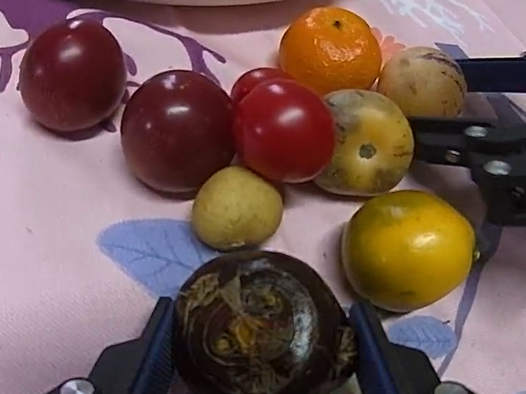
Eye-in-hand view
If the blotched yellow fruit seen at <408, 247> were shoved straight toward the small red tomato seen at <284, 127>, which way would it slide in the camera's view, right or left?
left
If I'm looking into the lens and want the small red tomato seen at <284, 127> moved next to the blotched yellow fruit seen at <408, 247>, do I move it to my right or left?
left
